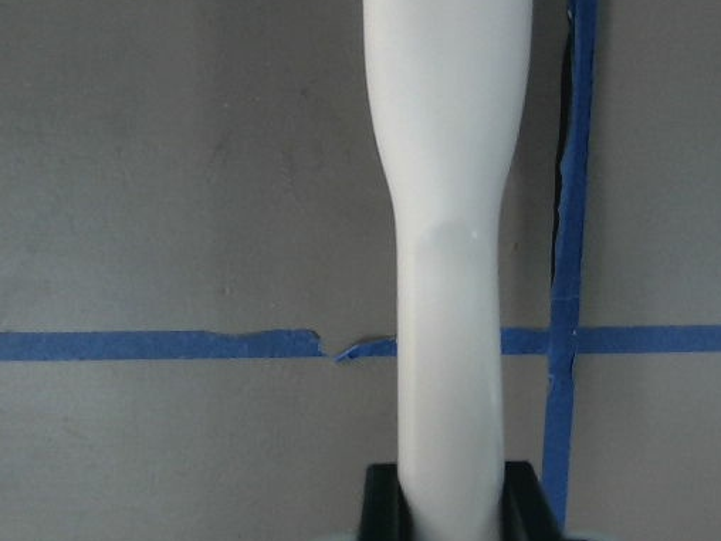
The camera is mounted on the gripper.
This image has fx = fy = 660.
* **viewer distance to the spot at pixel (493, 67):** 160 mm.
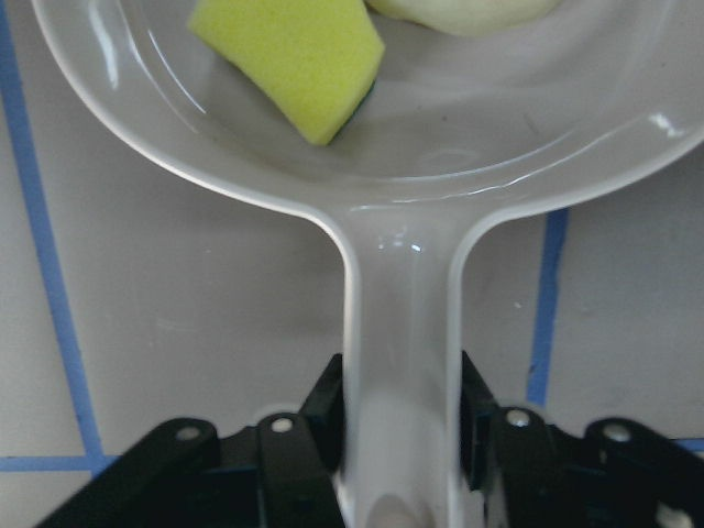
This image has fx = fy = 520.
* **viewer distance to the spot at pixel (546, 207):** 139 mm.
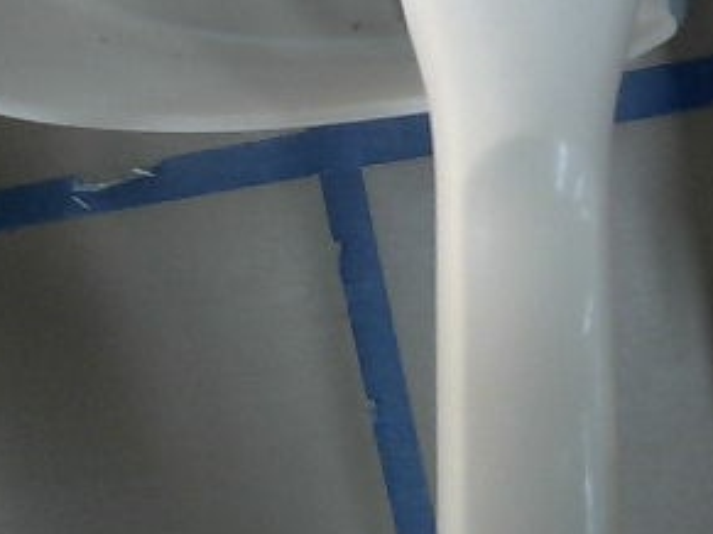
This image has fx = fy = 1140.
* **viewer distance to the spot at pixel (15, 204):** 275 mm.
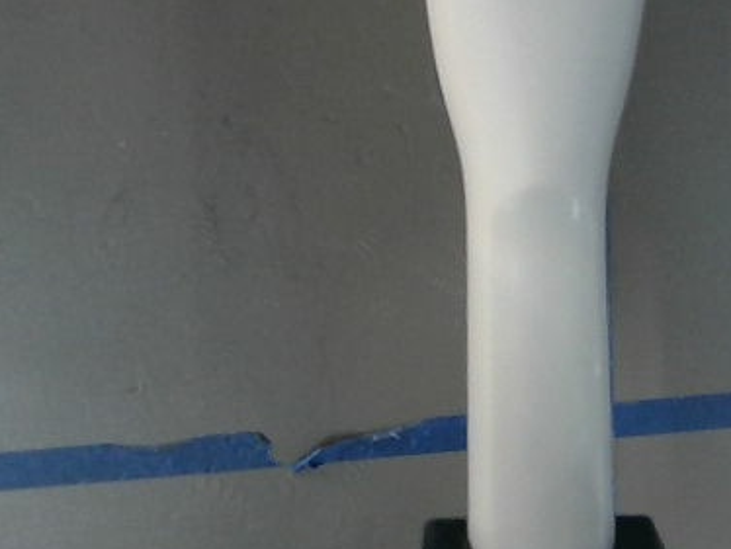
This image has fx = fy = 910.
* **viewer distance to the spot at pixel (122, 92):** 216 mm.
